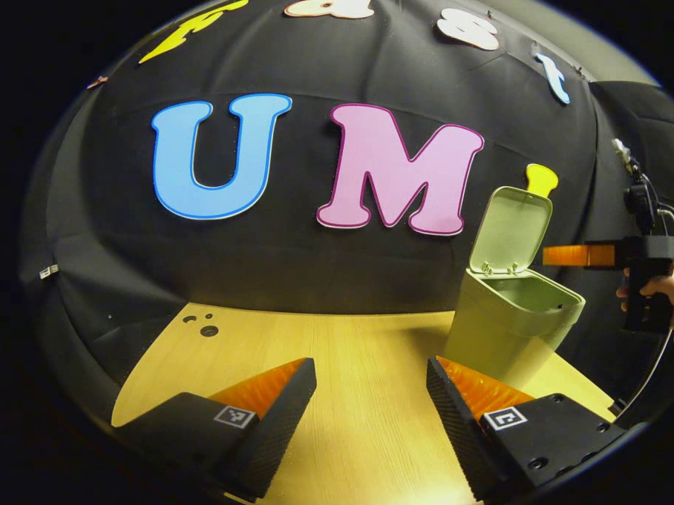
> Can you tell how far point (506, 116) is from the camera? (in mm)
399 millimeters from the camera.
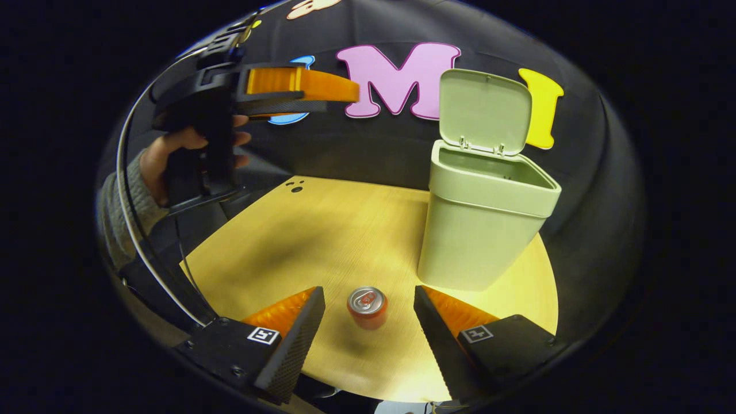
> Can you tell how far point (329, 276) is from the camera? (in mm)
383 millimeters from the camera.
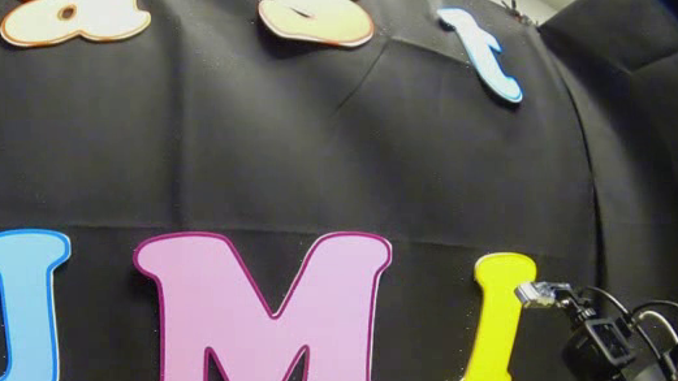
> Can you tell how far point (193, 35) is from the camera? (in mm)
597 millimeters from the camera.
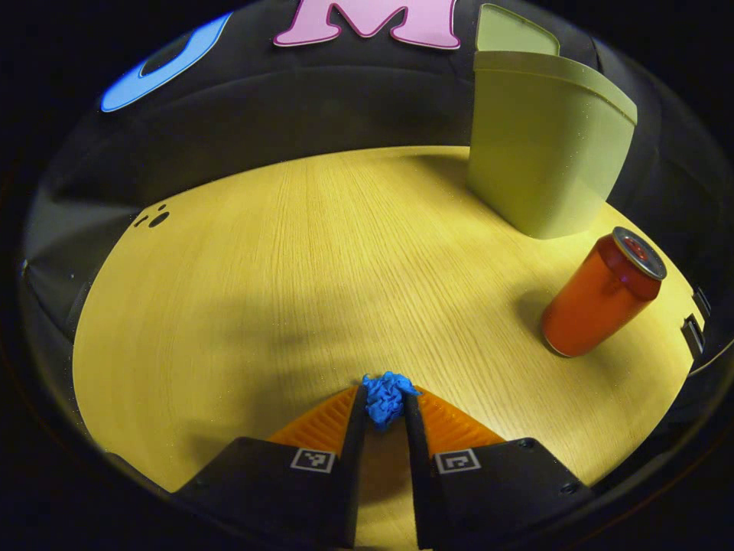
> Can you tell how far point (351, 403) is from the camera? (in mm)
114 millimeters from the camera.
